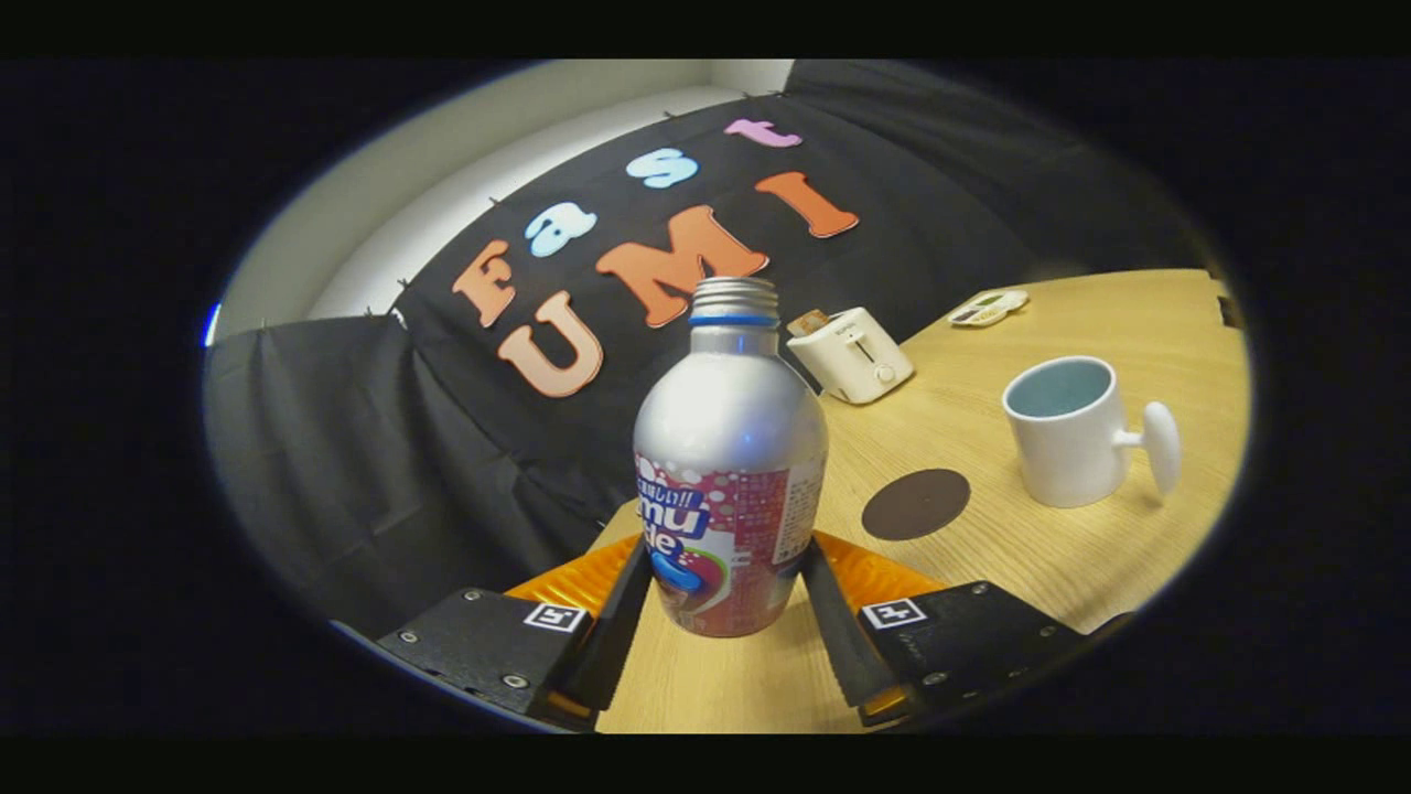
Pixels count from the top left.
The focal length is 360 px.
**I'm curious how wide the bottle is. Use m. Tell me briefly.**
A grasp on the bottle requires a jaw opening of about 0.058 meters.

